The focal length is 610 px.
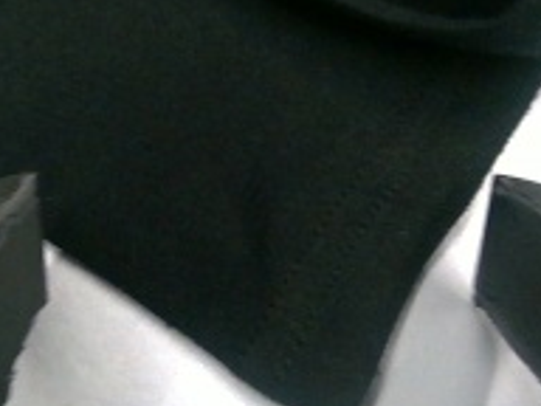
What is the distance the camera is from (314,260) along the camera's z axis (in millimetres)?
108

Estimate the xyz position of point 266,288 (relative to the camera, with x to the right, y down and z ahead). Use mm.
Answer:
(-1, 14, 105)

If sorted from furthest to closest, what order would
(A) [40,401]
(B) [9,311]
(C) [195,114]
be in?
(C) [195,114]
(A) [40,401]
(B) [9,311]

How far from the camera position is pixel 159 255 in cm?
10.5

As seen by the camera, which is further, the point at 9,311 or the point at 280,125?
the point at 280,125

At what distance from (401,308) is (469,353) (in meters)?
0.013

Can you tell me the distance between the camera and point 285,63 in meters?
0.124

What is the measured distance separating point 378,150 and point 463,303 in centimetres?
3.1

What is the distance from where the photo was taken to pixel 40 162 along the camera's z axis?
0.361ft

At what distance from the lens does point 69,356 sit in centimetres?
9.9

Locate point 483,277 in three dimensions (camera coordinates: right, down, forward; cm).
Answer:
(3.5, 1.2, 10.7)

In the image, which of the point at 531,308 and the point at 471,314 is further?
the point at 471,314

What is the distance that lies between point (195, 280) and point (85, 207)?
2.4 cm

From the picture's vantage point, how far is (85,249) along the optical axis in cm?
10.5

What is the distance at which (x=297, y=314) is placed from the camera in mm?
104

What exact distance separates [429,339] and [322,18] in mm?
67

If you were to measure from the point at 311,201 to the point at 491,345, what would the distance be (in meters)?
0.038

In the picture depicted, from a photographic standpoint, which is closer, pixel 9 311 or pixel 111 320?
pixel 9 311

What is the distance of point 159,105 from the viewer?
0.117m

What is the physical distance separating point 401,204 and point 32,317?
6.7cm

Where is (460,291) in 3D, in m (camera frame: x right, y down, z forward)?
(0.033, 0.015, 0.111)

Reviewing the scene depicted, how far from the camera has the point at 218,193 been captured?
11.1cm

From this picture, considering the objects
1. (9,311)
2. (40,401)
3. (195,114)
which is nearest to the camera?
(9,311)
